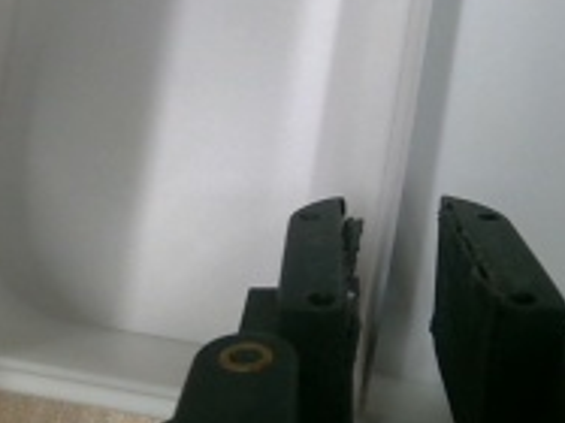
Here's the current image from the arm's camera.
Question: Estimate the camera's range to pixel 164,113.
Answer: Approx. 0.123m.

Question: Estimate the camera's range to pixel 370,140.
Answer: Approx. 0.119m.

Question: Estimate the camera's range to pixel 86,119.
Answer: Approx. 0.124m.

